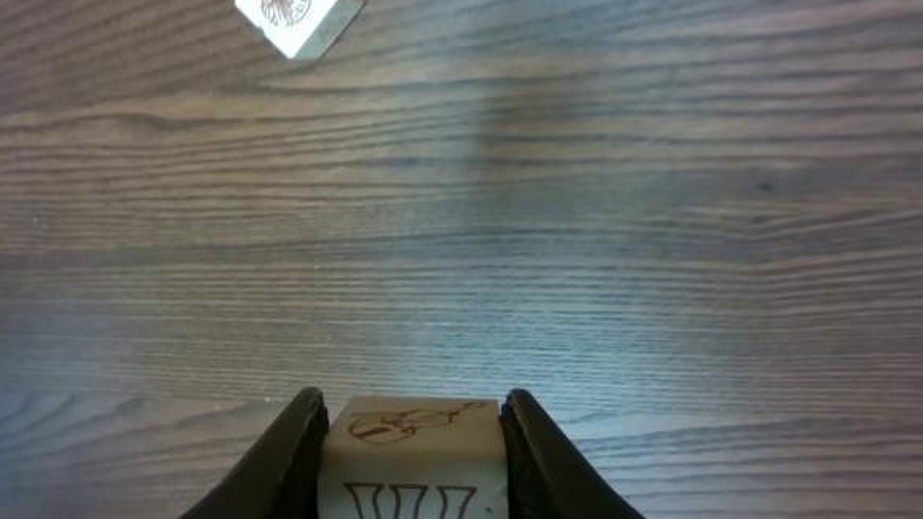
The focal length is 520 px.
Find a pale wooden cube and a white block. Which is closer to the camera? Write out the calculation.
Pale wooden cube: at (411, 449), depth ≈ 8.2 cm
White block: at (297, 0), depth ≈ 17.9 cm
Compare the depths: 8.2 < 17.9
Closer to the camera: pale wooden cube
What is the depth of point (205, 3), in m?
0.218
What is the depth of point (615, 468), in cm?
24.3
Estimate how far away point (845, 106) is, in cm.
17.8
